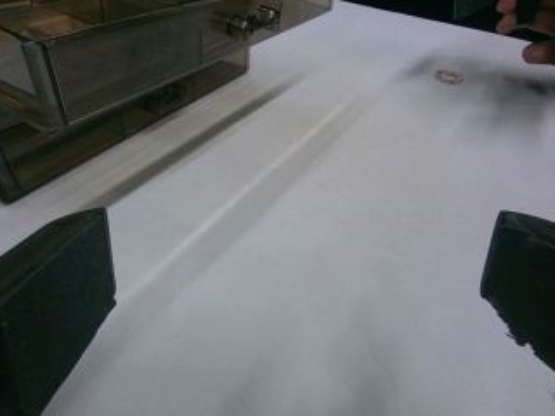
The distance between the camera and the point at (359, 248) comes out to 19.4cm.
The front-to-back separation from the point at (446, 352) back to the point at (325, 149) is 10.6cm.
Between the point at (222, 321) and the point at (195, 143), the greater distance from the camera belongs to the point at (195, 143).
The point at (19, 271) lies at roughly 6.1cm from the camera.
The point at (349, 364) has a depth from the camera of 14.8cm.
